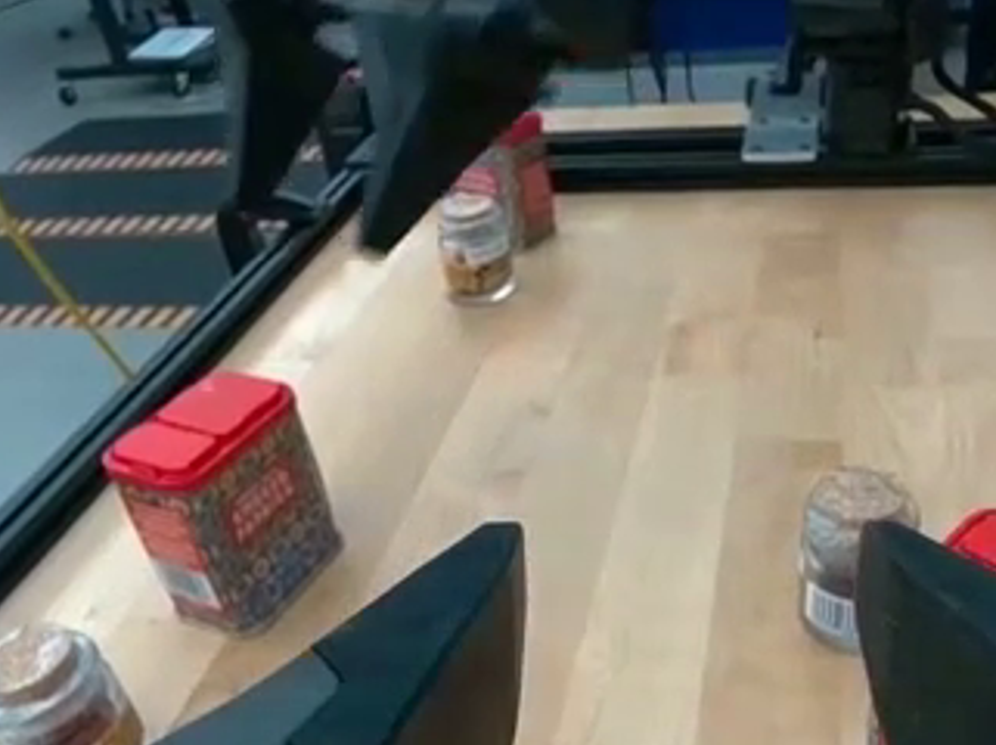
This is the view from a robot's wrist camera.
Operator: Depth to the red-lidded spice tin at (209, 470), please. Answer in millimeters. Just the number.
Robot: 359
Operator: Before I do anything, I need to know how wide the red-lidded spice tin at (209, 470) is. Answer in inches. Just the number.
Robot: 2.7
